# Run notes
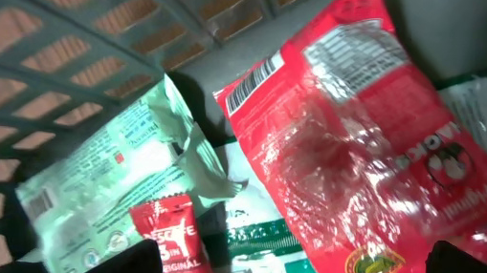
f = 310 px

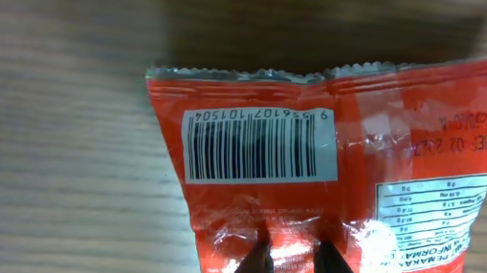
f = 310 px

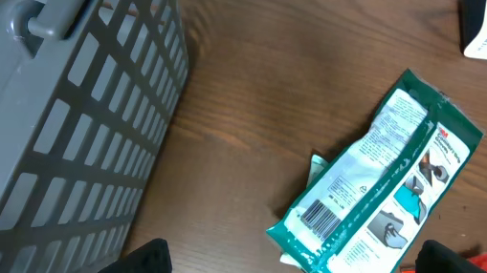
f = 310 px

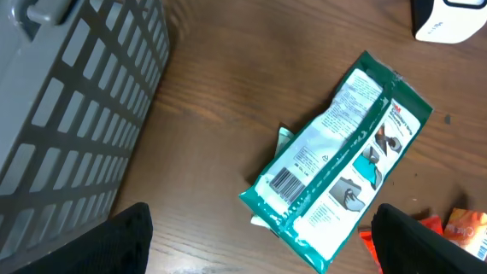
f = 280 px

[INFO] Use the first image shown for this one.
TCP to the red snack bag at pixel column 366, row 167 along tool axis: 48 millimetres
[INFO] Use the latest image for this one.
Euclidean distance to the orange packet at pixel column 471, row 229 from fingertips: 385 millimetres
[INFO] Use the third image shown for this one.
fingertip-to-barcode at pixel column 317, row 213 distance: 249 millimetres
